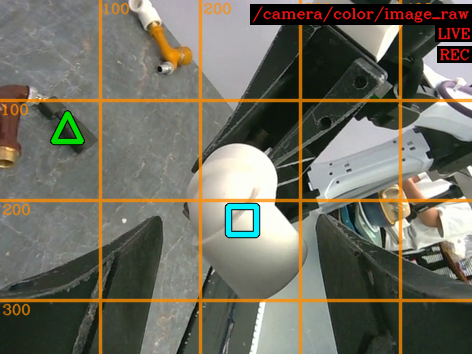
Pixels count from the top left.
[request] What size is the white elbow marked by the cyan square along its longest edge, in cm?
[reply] Approximately 6.2 cm
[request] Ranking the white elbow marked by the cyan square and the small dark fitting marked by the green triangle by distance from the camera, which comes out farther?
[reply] The small dark fitting
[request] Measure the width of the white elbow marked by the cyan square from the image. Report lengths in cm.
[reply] Approximately 3.4 cm
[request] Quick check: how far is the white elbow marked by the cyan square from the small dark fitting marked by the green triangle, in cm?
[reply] Approximately 35.9 cm
